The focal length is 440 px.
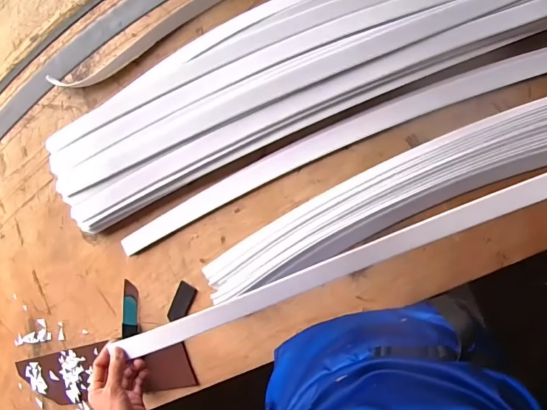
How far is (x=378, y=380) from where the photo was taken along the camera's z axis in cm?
33.5

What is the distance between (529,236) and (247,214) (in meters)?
0.369

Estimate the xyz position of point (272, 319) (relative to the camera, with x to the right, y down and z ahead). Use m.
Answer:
(-0.004, 0.154, 0.590)

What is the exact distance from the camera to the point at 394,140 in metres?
0.531

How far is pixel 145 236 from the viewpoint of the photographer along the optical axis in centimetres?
62.2

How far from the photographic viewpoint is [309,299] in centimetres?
57.6

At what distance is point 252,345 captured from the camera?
1.970 ft

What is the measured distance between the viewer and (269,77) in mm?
529

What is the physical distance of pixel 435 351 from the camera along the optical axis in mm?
372

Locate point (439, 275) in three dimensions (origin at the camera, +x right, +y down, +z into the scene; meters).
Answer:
(0.211, 0.089, 0.526)

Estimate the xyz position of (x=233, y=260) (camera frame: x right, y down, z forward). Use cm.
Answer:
(-5.3, 7.1, 58.2)

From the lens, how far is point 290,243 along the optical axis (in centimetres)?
55.2

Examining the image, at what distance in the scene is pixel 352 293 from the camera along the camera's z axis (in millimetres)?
560

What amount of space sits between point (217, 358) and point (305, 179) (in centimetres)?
28.2
